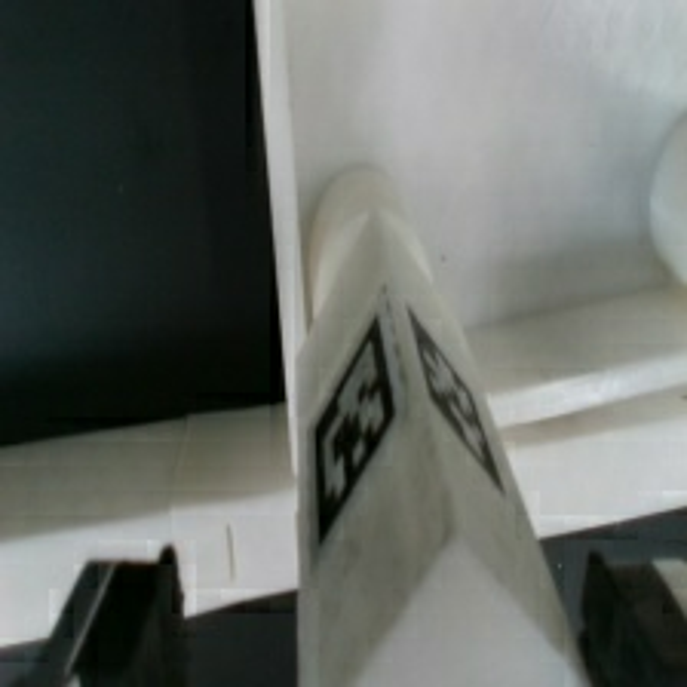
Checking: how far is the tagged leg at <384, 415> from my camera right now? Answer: 82 mm
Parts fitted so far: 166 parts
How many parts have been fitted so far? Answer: So far, 166 parts have been fitted.
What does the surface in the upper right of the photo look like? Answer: It is a plain, flat, whitish surface.
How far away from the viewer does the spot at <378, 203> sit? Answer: 132 mm
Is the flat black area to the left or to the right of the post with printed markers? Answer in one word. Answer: Left
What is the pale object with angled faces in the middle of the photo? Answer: It is a whitish post or leg with black-and-white square markers on its faces.
